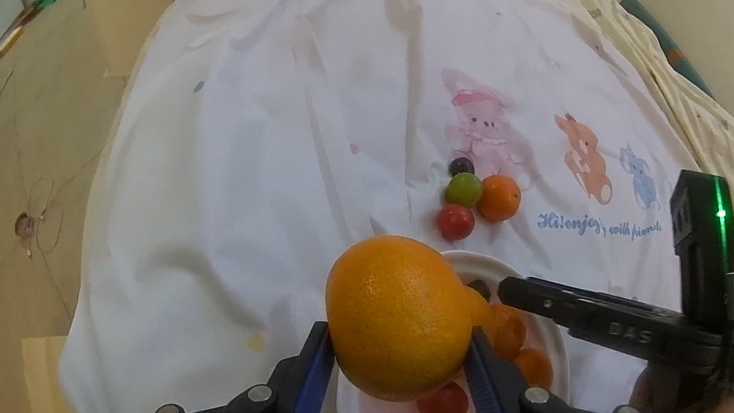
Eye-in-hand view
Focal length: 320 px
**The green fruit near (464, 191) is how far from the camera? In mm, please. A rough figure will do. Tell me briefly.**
Around 266 mm.

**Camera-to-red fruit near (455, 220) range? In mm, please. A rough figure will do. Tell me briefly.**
254 mm or so.

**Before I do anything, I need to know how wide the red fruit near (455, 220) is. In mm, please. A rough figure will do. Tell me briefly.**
Around 30 mm, I'd say.

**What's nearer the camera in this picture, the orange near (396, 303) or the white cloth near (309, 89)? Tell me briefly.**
The orange sits closer.

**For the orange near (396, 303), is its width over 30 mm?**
yes

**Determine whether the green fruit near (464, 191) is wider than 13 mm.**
yes

